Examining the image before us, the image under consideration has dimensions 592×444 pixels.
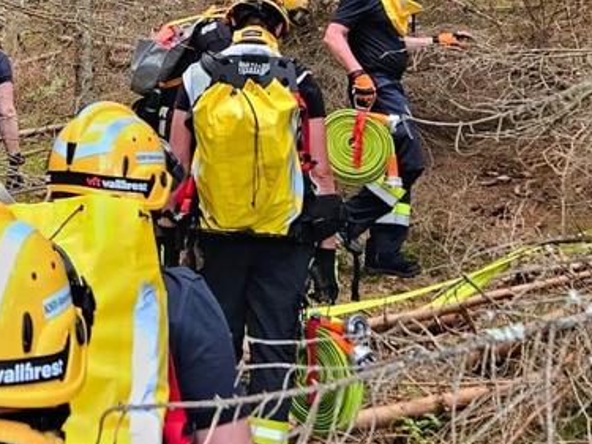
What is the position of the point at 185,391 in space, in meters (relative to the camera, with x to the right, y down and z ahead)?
(-0.35, 0.51, 2.87)

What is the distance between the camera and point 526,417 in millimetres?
2363

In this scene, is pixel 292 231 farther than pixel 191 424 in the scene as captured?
Yes

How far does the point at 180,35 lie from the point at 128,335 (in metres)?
3.86

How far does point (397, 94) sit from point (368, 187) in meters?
0.85

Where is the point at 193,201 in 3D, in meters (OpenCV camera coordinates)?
(-0.58, -0.11, 5.14)

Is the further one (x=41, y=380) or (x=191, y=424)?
(x=191, y=424)

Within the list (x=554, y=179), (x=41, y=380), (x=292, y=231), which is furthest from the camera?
(x=554, y=179)

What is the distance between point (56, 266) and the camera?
194 cm

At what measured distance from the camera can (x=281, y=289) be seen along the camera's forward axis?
4889 mm

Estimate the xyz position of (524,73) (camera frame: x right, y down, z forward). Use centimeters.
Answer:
(96, -66, 423)

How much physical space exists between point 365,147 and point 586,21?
3.58m

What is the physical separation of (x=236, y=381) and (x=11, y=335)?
1111mm

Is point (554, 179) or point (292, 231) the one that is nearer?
point (292, 231)

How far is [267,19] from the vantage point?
5119 mm

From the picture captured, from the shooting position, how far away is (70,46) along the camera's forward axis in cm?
1199

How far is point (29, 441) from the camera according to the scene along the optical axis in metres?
1.78

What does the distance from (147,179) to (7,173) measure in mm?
1935

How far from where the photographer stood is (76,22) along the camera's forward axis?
5804 mm

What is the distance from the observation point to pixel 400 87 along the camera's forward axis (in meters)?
8.06

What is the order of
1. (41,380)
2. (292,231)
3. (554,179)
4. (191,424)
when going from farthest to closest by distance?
(554,179) > (292,231) > (191,424) > (41,380)

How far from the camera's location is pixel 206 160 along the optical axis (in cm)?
466

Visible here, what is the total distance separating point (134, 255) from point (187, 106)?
2.40 metres
